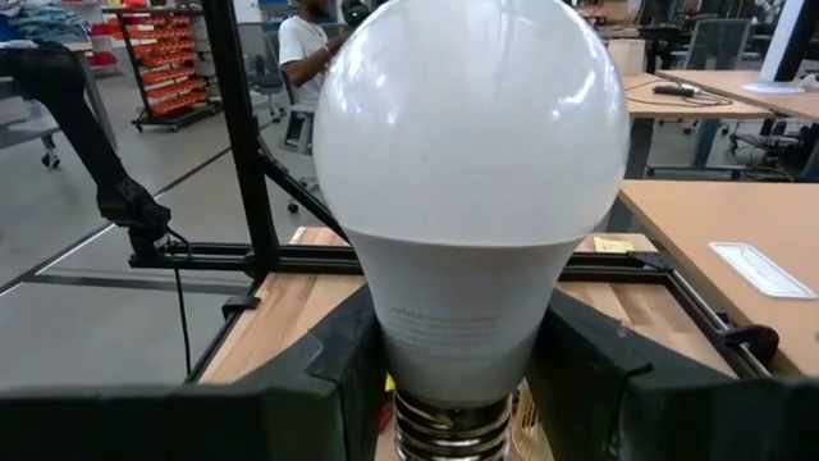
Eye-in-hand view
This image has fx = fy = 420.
1. To have my jaws aim straight at the lightbulb at 470,136, which way in my camera view: up or down?
up
2. Please report the distance between the lens and the lightbulb at 470,136. Report lengths in centimetres.
~6.0 centimeters
